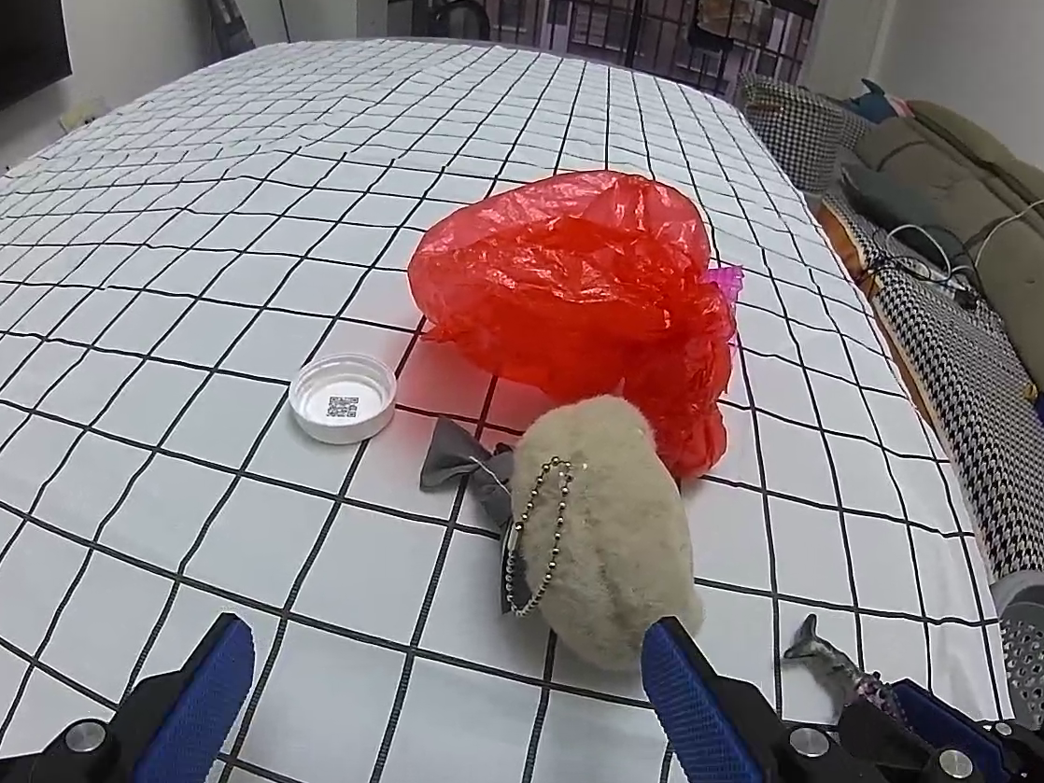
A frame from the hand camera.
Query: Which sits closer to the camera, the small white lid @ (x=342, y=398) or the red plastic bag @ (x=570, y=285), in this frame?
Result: the red plastic bag
